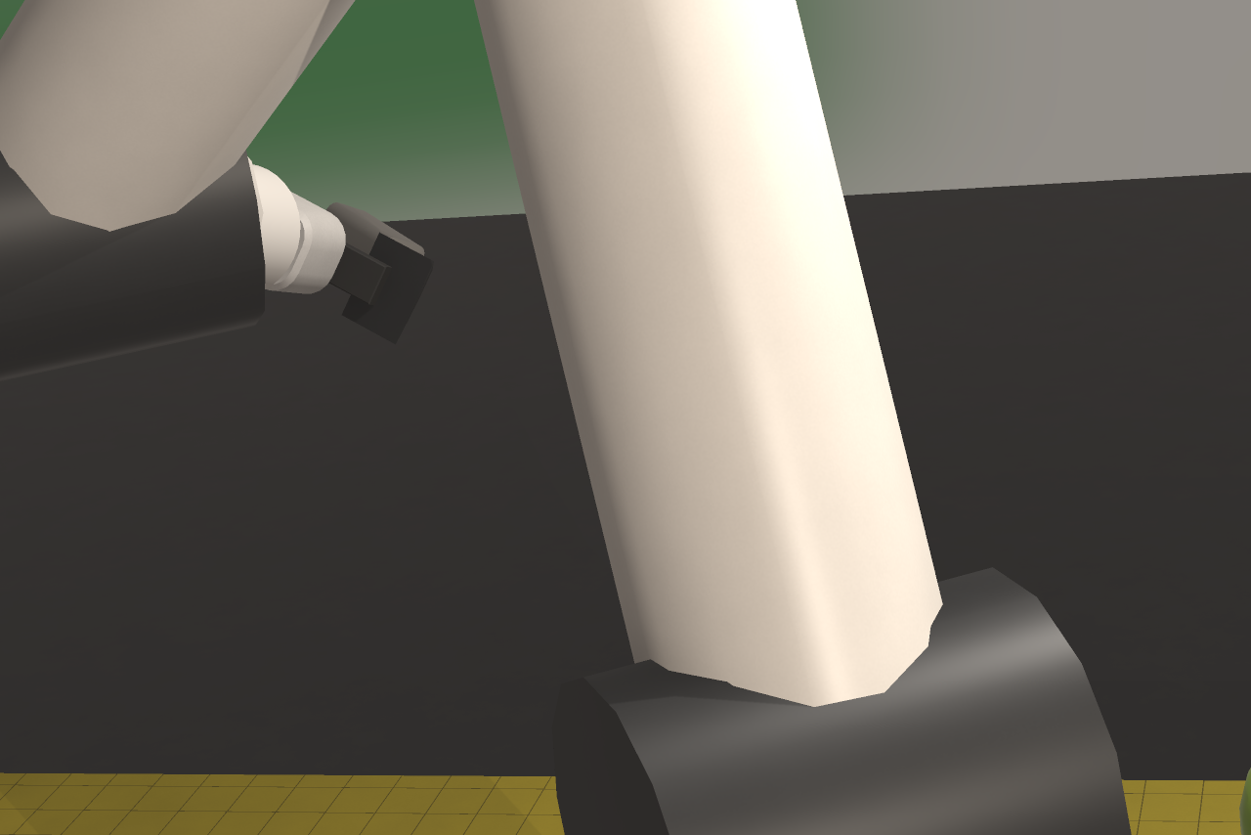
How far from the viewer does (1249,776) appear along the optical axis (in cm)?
96.2

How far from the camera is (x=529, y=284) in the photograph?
5.242 metres

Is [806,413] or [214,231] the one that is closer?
[806,413]

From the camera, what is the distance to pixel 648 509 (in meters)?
0.651

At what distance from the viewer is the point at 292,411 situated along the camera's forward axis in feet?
15.256

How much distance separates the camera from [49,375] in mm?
5053

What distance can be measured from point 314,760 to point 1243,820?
242.2 centimetres

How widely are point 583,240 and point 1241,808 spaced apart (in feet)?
1.416

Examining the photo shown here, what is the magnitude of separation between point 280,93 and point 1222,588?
2.795 meters

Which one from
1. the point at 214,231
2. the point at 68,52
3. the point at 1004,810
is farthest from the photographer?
the point at 214,231

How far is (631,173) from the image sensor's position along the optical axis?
2.109 feet

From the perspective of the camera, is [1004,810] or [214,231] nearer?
[1004,810]

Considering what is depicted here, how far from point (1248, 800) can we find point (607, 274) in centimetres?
41.9

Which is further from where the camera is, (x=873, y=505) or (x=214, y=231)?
(x=214, y=231)

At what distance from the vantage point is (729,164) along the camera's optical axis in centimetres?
64.3

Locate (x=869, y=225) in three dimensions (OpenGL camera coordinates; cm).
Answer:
(49.1, 38.6, -533.8)

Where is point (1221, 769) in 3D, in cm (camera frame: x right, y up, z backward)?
(66.6, -39.3, -296.6)

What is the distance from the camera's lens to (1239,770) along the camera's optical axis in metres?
2.956

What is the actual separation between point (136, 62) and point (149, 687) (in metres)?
2.882

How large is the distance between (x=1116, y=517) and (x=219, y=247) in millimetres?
2996

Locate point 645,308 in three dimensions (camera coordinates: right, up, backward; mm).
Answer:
(5, 26, -644)

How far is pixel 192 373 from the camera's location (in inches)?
194.69

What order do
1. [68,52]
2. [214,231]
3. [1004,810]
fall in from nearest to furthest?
[1004,810], [68,52], [214,231]
